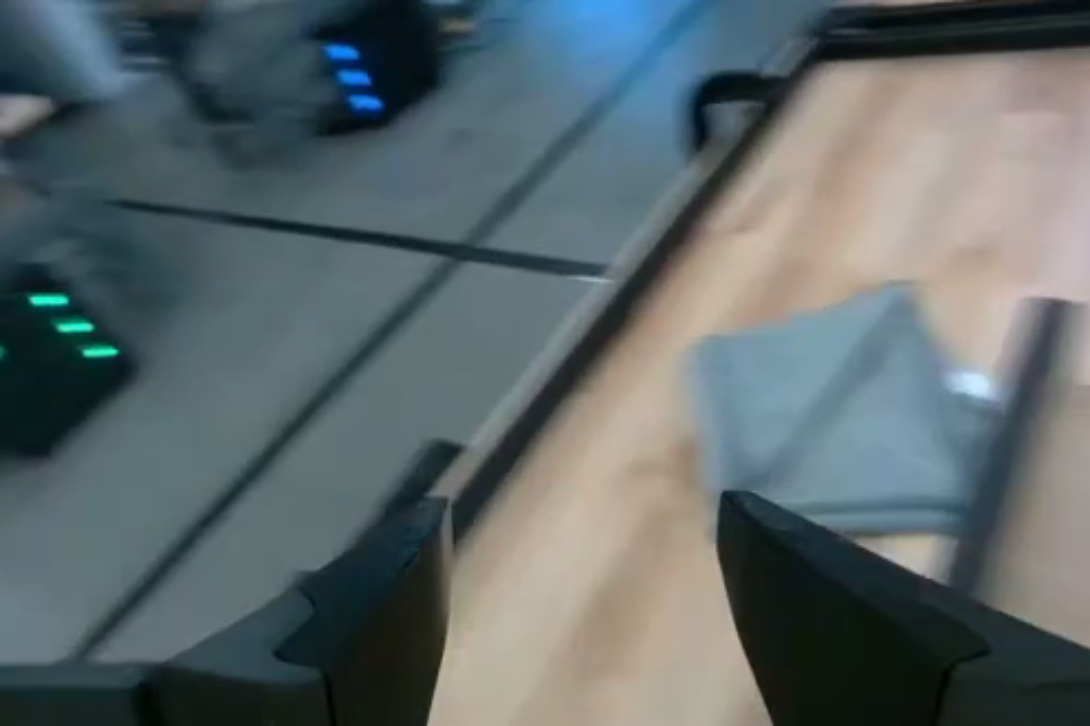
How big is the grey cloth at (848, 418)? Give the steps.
Physical span ≈ 15.1 cm
Endpoints: (702, 441), (974, 399)
Span in pixels = √((974 − 702)² + (441 − 399)²) = 275 px
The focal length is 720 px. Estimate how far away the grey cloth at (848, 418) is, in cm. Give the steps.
Distance from the camera = focal length × physical span / span in pixels = 720 × 15.1 / 275 = 39.5 cm
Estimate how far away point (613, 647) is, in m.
0.382
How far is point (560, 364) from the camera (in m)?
0.531
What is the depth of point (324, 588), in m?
0.074
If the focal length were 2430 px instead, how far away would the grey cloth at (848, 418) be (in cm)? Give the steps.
Distance from the camera = focal length × physical span / span in pixels = 2430 × 15.1 / 275 = 133.4 cm
